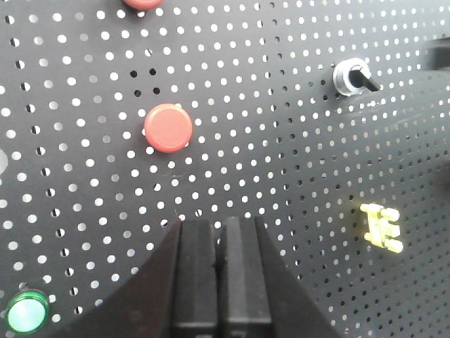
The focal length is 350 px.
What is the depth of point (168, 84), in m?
0.298
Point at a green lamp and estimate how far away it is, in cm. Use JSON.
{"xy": [27, 311], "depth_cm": 24.8}
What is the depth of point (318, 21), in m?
0.356
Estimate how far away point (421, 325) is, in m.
0.440
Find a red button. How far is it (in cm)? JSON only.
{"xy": [167, 127], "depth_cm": 27.9}
